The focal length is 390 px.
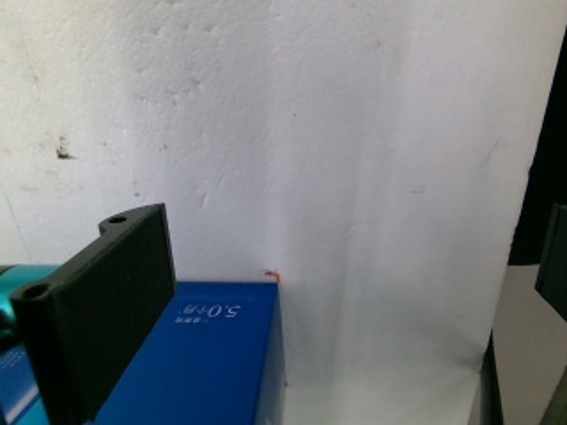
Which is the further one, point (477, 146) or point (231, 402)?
point (477, 146)

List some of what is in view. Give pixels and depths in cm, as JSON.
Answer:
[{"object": "box", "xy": [202, 355], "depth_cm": 19.2}]

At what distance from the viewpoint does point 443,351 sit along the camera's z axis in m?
0.261

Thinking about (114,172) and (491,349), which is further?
(491,349)

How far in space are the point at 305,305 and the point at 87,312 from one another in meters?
0.196

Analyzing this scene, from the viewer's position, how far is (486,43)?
0.582ft

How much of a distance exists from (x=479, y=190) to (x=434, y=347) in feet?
0.391

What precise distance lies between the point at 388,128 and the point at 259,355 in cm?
13.3

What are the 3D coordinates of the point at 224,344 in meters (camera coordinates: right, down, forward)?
(-0.029, 0.067, 0.198)

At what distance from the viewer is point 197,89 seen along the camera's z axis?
0.200 m

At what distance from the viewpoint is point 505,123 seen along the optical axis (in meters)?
0.192

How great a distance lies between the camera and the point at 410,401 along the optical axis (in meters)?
0.283

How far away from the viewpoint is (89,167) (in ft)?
0.735

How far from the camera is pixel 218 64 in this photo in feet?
0.637

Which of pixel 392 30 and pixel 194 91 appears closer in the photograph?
pixel 392 30

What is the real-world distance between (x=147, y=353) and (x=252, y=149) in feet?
0.381

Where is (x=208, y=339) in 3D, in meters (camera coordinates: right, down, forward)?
(-0.038, 0.065, 0.202)

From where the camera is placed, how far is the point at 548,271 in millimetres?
90
